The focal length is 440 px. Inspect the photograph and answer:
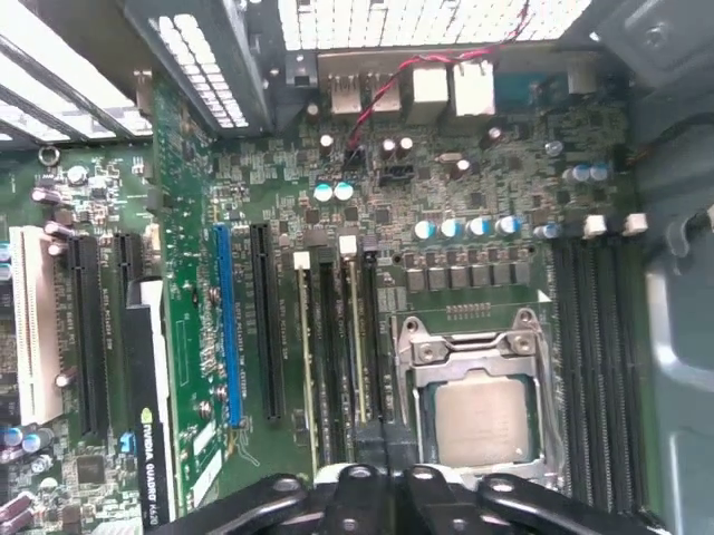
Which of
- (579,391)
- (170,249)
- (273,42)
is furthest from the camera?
(579,391)

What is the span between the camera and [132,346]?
0.138m

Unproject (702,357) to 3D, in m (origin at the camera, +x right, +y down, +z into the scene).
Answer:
(0.154, 0.037, 0.194)

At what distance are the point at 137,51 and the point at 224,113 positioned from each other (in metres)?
0.053

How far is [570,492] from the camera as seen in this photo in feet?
0.700

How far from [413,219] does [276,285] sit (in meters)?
0.073

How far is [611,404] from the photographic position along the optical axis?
0.213 metres

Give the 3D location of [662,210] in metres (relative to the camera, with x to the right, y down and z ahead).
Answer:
(0.145, -0.030, 0.207)

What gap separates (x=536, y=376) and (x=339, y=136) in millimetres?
148

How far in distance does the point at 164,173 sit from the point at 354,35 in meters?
0.088

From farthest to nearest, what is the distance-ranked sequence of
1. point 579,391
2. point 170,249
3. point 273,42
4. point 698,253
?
point 579,391 > point 698,253 > point 273,42 > point 170,249

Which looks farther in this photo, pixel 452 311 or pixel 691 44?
pixel 452 311

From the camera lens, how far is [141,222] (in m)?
0.206

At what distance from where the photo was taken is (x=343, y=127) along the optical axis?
0.687 feet

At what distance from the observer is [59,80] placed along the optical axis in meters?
0.146

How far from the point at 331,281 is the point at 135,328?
90 millimetres

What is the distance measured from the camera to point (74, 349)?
20.0 centimetres

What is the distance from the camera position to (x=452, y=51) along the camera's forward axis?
18.1 cm

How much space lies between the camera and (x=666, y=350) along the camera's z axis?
21.3 cm

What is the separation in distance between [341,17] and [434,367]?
0.150 meters

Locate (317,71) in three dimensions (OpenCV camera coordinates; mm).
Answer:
(-16, -84, 184)

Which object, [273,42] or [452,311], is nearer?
[273,42]

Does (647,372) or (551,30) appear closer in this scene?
(551,30)
